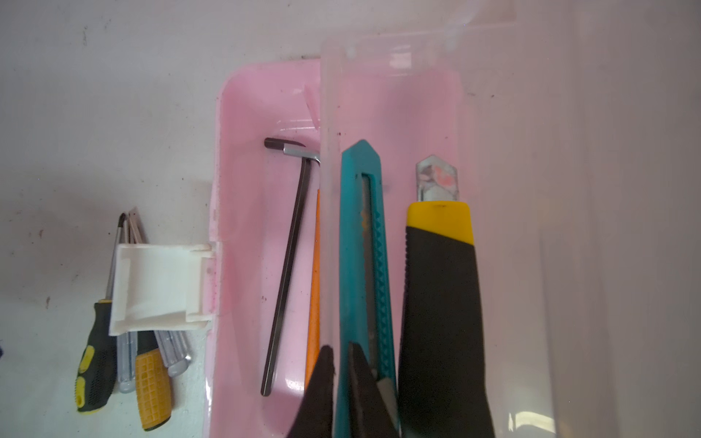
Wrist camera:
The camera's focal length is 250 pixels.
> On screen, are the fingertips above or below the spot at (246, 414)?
The fingertips appear above the spot at (246, 414) in the photo.
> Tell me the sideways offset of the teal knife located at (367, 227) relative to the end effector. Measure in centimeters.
Maybe 1.4 centimeters to the right.
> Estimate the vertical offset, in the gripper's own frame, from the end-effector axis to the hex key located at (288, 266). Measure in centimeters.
Shift 4.1 centimeters down.
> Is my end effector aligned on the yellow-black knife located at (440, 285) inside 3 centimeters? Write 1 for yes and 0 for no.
0
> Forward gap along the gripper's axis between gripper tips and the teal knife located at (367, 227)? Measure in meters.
That'd be 0.032 meters.
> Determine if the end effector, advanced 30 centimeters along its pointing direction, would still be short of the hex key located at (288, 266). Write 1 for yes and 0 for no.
0
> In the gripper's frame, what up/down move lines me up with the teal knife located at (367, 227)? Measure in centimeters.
The gripper should go 3.6 centimeters up.
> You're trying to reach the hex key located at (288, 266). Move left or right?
Pretty sure it's left.
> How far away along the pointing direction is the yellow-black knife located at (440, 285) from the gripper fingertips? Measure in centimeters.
2.1 centimeters from the fingertips.
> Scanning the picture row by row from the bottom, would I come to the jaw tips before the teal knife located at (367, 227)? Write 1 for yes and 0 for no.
1.
